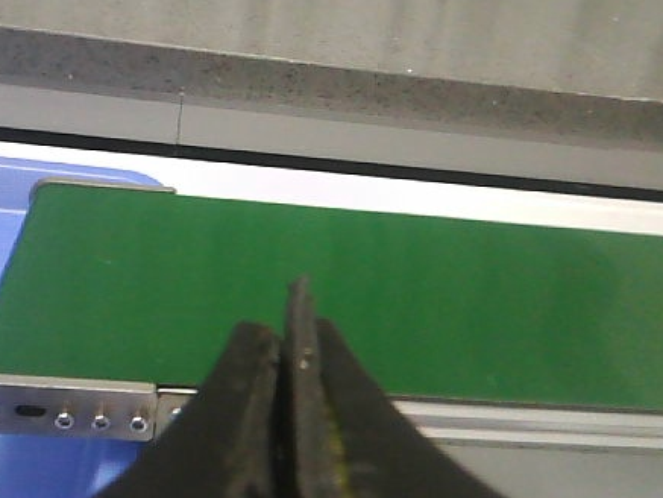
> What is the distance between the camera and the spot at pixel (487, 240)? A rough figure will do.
44 cm
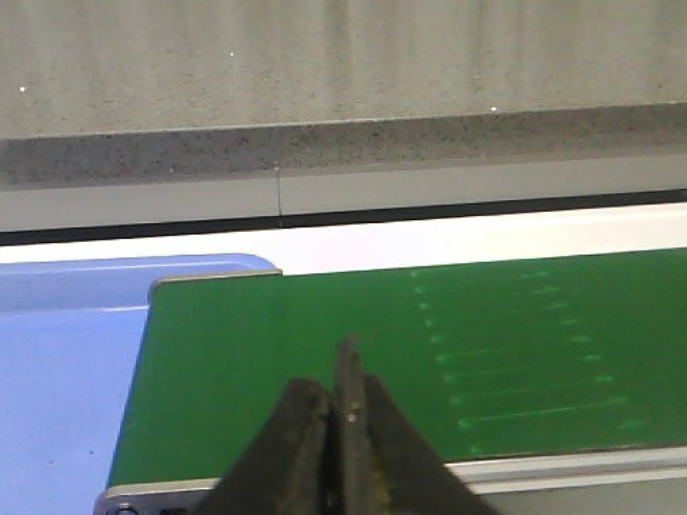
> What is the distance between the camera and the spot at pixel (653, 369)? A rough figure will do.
34 cm
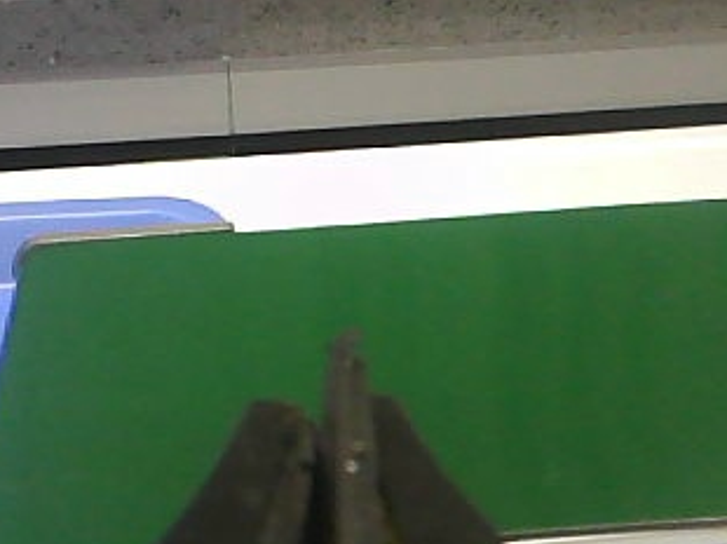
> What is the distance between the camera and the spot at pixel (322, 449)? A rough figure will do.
11 cm
